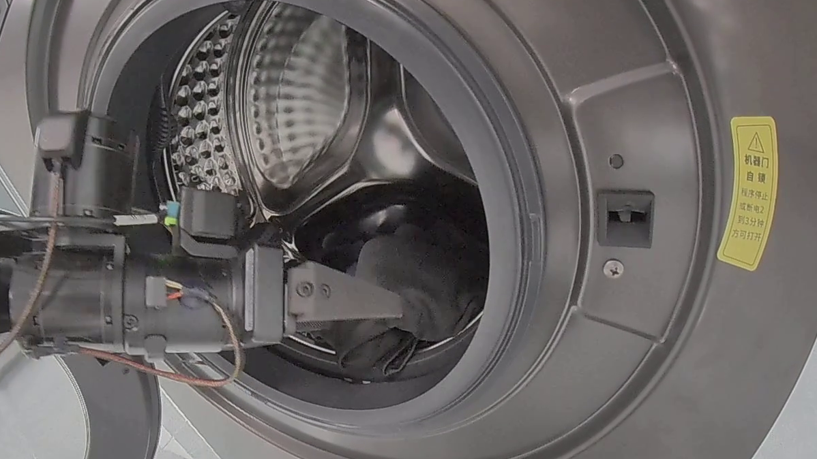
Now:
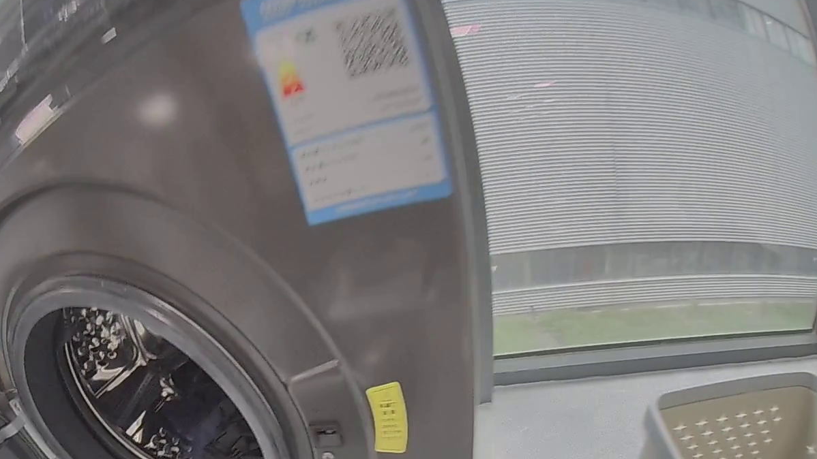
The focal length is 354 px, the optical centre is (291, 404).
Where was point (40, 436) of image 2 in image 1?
hidden
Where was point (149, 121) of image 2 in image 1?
out of view
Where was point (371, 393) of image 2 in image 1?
[737, 127]
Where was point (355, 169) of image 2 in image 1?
out of view
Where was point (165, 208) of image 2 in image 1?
out of view
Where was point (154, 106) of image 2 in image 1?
out of view
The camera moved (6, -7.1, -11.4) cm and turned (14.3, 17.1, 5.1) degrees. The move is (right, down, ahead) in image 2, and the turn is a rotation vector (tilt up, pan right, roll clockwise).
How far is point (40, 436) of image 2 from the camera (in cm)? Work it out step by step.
In image 1: hidden, so can't triangulate
Depth ≈ 39.8 cm
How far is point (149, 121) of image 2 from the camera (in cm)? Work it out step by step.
In image 1: out of view, so can't triangulate
Depth ≈ 14.5 cm
